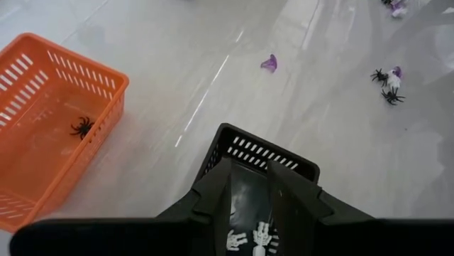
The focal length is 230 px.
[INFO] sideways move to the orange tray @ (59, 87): 20 centimetres left
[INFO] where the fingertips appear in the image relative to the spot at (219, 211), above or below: above
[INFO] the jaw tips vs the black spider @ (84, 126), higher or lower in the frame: lower
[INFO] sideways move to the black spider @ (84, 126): 17 centimetres left
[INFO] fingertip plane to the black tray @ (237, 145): 13 centimetres
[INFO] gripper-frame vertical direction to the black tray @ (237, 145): down
